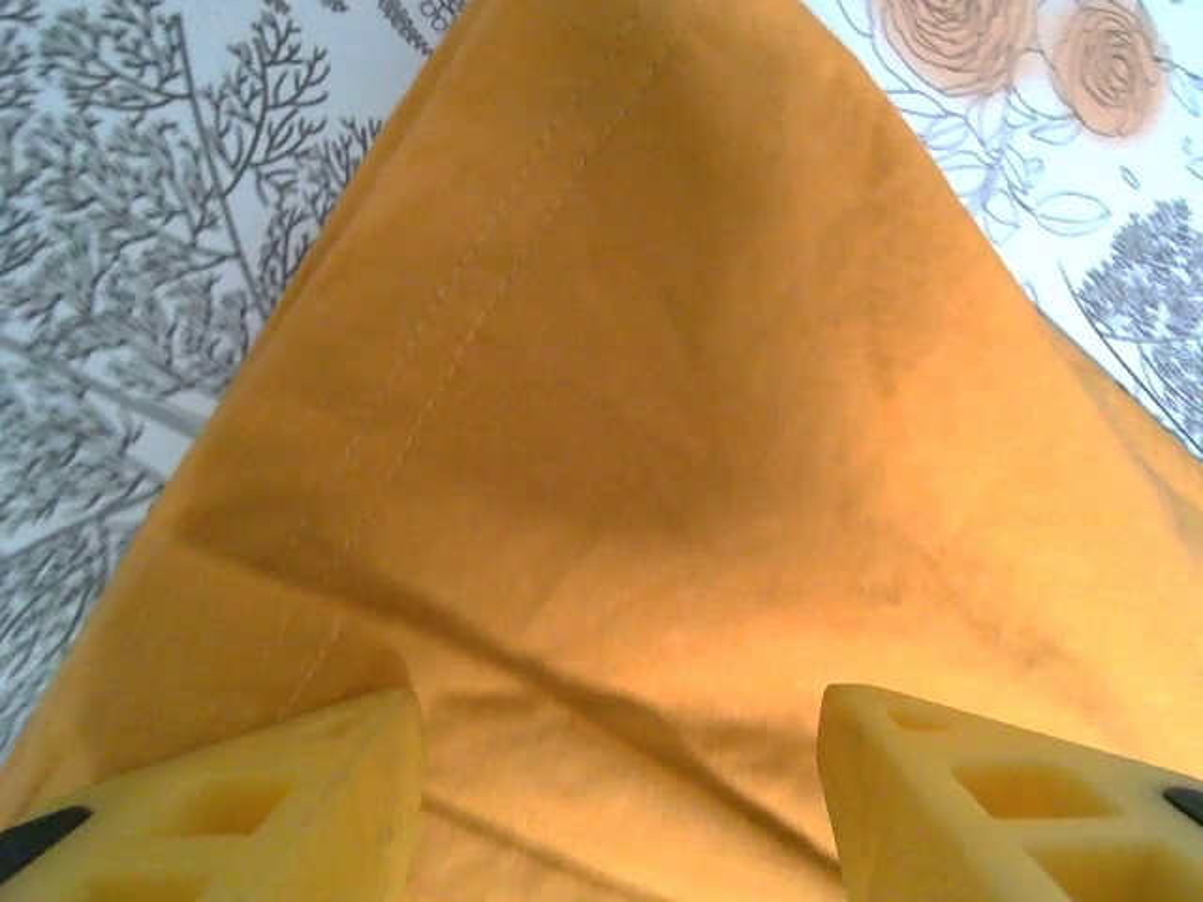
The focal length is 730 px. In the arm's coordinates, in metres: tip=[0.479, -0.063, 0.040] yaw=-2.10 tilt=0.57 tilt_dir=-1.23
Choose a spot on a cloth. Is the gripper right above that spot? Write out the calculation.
Cloth: pixel (632, 442)
Spot straight below the gripper: (583, 684)
Offset right in the image: about 0.008 m
Offset up in the image: about 0.036 m
Image right, in the arm's axes = (cos(yaw), sin(yaw)) = (cos(-2.10), sin(-2.10)) = (-0.505, -0.863)
Image up, in the arm's axes = (-sin(yaw), cos(yaw)) = (0.863, -0.505)
Move = offset right * image right + offset up * image up = 0.008 * (-0.505, -0.863) + 0.036 * (0.863, -0.505) = (0.027, -0.025) m
Target = tip + move = (0.479, -0.063) + (0.027, -0.025) = (0.506, -0.088) m
Length of the move = sqrt(0.027^2 + (-0.025)^2) = 0.037 m
Lined up (within 0.02 m)? 0.037 >= 0.02, so no
